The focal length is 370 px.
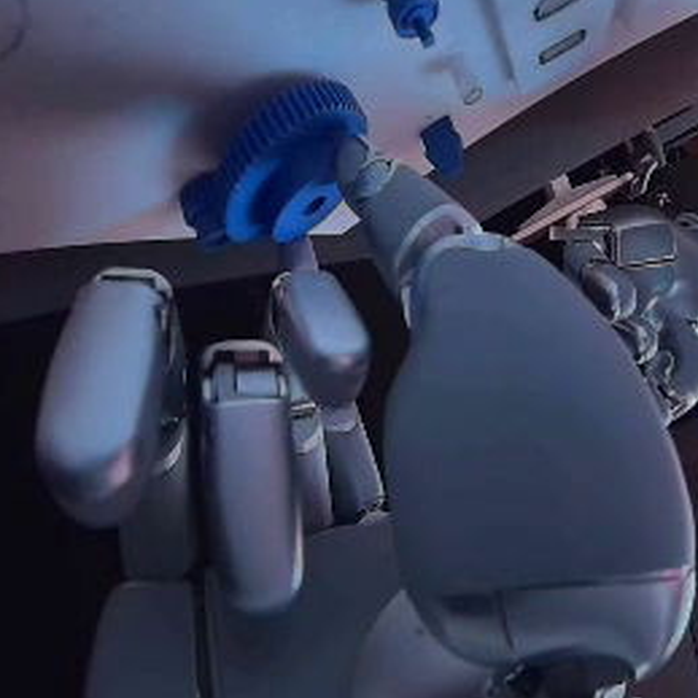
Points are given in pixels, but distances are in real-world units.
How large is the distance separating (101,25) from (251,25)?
3.7cm

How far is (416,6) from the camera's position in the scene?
7.3 centimetres

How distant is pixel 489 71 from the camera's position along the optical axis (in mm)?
138

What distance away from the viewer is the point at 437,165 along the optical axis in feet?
0.559

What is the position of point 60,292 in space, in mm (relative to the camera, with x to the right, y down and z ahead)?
(-153, -20, 160)

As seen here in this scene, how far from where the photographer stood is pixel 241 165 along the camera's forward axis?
0.104 metres

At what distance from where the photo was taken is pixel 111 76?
69mm

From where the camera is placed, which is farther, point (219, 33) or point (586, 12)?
point (586, 12)

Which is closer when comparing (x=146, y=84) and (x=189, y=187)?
(x=146, y=84)

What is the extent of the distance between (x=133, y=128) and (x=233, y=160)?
0.032 m

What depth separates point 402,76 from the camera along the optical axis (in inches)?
4.84

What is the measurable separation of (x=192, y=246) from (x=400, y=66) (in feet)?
0.473

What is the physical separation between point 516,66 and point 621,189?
158.1cm

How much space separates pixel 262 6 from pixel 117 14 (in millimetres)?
35

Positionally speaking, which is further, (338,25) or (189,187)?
(189,187)

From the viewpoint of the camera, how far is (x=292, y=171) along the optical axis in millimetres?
108

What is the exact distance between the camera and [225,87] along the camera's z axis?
9.3cm

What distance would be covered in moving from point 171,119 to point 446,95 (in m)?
0.119

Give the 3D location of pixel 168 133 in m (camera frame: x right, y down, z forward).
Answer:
(-0.058, -0.052, 0.099)

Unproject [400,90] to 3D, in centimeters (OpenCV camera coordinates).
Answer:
(1.9, -8.4, 13.1)

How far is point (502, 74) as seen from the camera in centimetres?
14.2
